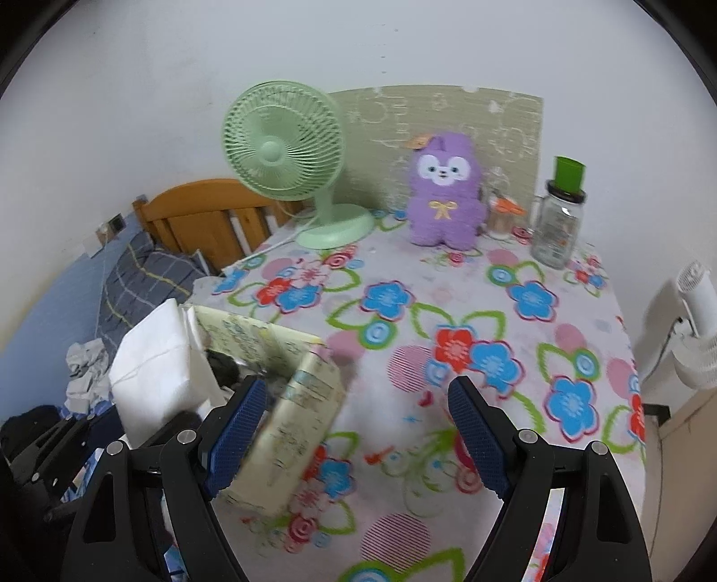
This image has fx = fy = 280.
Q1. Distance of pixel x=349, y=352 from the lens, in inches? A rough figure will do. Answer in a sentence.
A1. From where the picture was taken, pixel x=349, y=352 is about 13 in away.

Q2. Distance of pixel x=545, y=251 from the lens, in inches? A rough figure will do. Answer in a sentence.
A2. From where the picture was taken, pixel x=545, y=251 is about 15 in away.

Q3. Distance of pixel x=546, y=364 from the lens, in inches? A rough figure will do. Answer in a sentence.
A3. From where the picture was taken, pixel x=546, y=364 is about 11 in away.

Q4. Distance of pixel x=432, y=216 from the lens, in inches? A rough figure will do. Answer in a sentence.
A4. From where the picture was taken, pixel x=432, y=216 is about 17 in away.

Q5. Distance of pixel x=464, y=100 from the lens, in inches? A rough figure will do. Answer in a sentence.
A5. From where the picture was taken, pixel x=464, y=100 is about 15 in away.

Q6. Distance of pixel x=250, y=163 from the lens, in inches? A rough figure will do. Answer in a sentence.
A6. From where the picture was taken, pixel x=250, y=163 is about 15 in away.

